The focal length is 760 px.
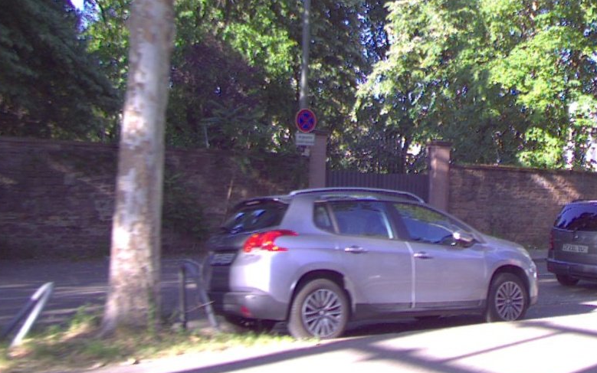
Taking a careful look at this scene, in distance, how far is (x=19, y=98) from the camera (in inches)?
817

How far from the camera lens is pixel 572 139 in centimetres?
3171

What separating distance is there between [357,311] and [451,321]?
6.72 ft

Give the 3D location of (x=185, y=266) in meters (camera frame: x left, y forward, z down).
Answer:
(1.07, 7.58, 0.74)

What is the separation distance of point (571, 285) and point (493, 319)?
6.46 meters

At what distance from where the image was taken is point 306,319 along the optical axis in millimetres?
7193

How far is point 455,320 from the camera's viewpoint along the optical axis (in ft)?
30.6

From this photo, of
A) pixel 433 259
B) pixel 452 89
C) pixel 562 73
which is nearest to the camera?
pixel 433 259

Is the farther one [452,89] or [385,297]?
[452,89]

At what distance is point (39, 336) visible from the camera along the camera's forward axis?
6.81 m

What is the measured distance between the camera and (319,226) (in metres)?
7.56

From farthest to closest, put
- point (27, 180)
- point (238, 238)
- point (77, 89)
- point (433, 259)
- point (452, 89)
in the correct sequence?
point (452, 89) → point (77, 89) → point (27, 180) → point (433, 259) → point (238, 238)

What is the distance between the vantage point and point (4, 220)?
678 inches

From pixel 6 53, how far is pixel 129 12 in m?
13.4

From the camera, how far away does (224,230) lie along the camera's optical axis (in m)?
7.89

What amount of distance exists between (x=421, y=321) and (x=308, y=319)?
2384 mm

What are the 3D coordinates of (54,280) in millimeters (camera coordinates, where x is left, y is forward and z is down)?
(2080, 6916, 793)

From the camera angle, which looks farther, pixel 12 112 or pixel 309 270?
pixel 12 112

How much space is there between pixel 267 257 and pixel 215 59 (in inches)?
1008

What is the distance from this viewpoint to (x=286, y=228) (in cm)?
745

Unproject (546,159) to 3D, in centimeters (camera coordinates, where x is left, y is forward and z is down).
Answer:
(-909, 2689, -96)

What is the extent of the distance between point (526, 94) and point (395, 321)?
1749 centimetres

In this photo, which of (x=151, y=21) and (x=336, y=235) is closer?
(x=151, y=21)
